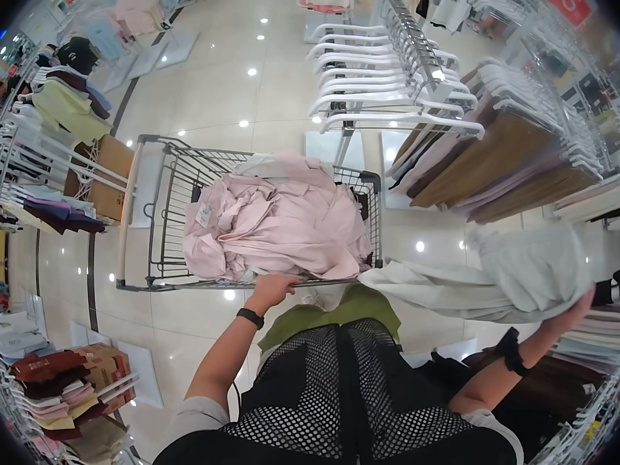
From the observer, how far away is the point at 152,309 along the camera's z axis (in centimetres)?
139.2

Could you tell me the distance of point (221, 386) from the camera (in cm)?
40.0

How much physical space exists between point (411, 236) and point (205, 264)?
65.43 inches

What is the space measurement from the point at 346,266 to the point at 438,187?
74.2 cm

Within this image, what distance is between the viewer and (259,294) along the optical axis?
58.5cm

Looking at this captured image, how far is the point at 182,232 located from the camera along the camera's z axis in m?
0.730

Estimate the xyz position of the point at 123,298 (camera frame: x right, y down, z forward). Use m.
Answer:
(-1.335, 0.480, 1.277)

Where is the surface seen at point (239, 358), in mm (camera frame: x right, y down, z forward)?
(-156, 279, 460)

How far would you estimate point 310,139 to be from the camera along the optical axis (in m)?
1.604

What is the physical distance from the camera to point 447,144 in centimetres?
75.6

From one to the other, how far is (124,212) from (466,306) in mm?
1012

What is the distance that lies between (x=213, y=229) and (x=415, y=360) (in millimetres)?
1502

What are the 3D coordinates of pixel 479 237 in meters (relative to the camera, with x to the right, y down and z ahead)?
(0.413, 0.014, 0.478)

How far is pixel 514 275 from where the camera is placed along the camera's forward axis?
324mm

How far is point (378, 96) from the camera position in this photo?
37.2cm

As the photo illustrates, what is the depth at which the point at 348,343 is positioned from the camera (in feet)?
1.305

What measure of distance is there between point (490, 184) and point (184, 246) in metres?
1.343

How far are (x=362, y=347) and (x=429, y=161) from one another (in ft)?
2.663
